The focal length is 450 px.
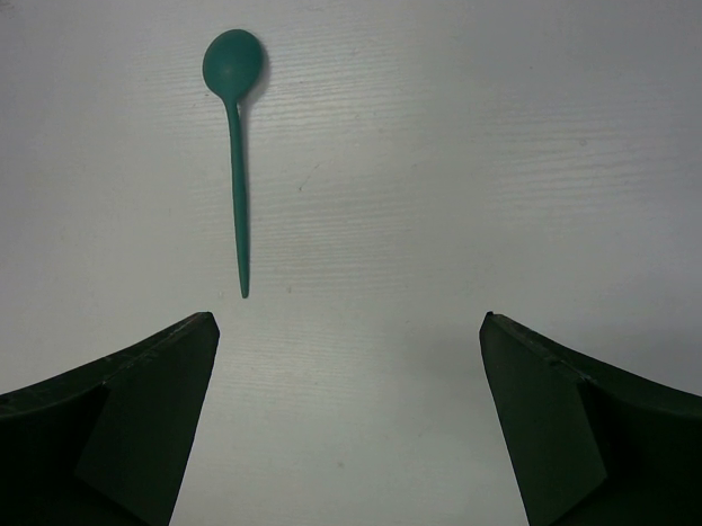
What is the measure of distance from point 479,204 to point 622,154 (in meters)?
0.079

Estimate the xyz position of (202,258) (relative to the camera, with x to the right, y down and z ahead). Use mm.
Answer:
(-106, -3, 314)

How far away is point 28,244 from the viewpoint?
352 mm

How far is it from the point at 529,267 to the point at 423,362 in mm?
88

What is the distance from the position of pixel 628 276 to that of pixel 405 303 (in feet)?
0.418

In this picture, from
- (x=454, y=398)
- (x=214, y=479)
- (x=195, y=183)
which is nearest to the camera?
(x=454, y=398)

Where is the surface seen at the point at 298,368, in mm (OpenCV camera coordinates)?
(-37, 74, 310)

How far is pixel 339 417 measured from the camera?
308mm

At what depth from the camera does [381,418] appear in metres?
0.301

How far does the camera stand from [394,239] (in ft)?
0.913

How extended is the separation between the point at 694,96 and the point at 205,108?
0.283 meters

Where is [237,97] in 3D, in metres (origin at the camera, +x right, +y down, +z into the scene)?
(-0.072, -0.105, 0.278)

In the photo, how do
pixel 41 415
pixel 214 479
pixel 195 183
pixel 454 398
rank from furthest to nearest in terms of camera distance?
pixel 214 479 > pixel 195 183 > pixel 454 398 > pixel 41 415

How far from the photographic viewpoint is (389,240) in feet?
0.916

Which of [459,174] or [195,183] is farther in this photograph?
[195,183]

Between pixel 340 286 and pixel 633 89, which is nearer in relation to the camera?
pixel 633 89

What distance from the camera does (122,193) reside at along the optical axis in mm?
322

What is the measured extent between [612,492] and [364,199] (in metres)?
0.221

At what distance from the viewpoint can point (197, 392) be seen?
0.132 m

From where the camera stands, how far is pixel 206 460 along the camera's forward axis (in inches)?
13.52

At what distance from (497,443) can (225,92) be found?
0.925 feet

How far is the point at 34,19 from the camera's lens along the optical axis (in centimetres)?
31.6

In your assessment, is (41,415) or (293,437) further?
(293,437)
